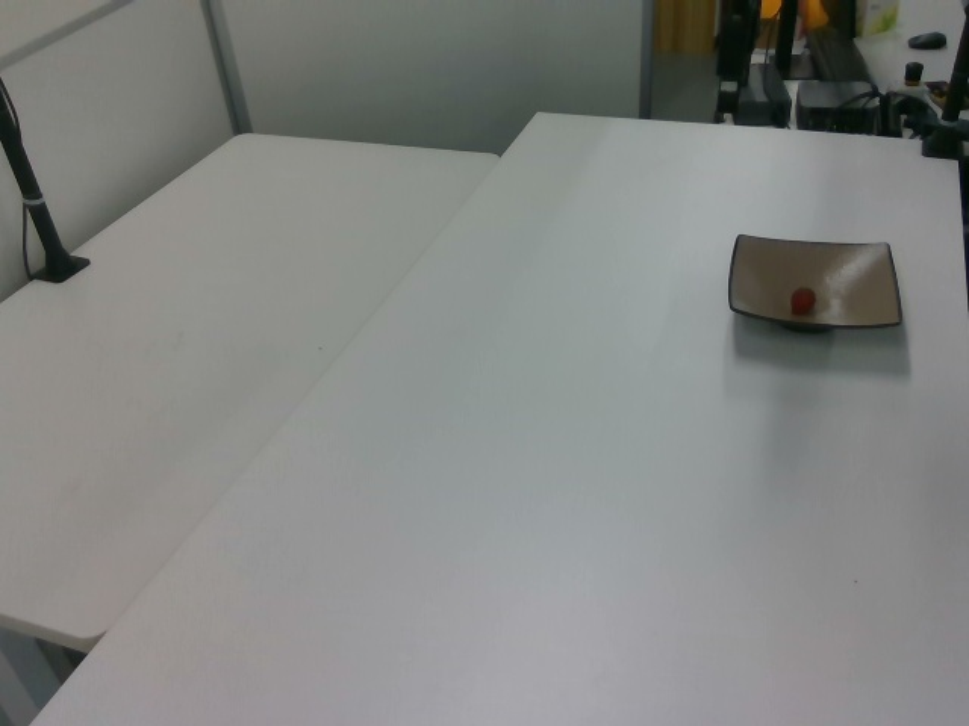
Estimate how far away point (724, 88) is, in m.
0.98
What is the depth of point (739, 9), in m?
0.95
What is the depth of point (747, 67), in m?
1.05
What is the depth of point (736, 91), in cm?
98.1
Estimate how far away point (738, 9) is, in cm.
94.7
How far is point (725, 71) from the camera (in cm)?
95.0
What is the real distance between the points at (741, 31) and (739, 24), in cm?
0.6
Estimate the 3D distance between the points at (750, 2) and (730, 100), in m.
0.10
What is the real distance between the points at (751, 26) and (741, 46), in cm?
4.8
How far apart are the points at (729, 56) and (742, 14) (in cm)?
4.4
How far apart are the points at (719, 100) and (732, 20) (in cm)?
9.0
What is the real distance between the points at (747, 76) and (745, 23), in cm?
14.1
